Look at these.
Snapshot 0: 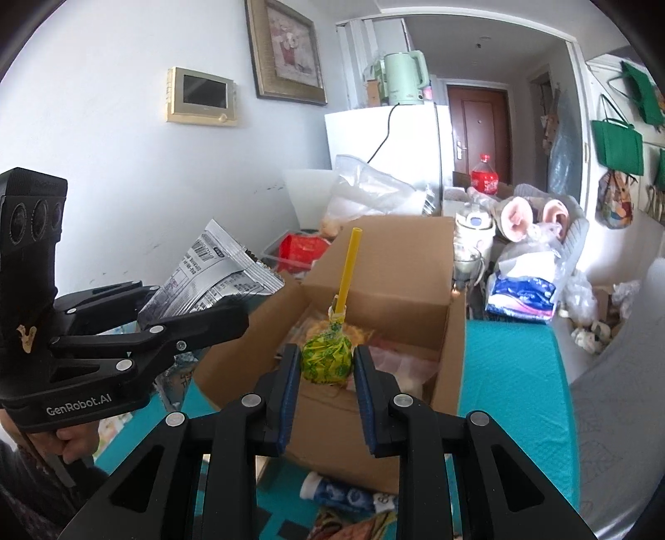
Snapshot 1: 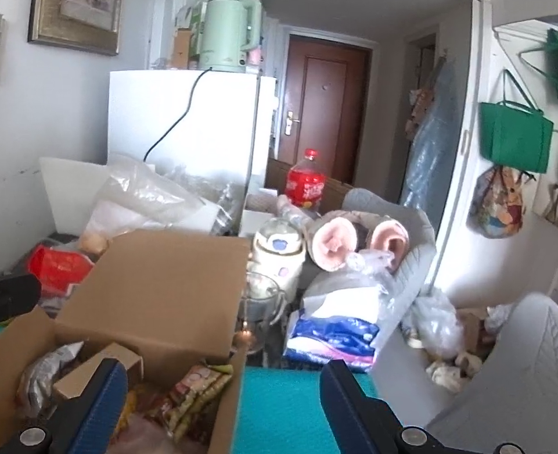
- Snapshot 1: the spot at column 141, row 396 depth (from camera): 36 centimetres
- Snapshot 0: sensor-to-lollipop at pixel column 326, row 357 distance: 11 centimetres
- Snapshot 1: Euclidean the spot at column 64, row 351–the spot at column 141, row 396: 11 centimetres
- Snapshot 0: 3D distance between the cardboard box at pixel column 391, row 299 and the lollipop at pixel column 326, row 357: 25 centimetres
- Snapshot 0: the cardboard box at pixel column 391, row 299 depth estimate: 35 centimetres
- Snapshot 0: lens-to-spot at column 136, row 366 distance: 7 centimetres
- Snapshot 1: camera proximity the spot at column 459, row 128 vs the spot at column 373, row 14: the spot at column 459, row 128
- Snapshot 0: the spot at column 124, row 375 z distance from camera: 6 centimetres
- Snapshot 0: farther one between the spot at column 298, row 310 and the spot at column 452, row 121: the spot at column 452, row 121
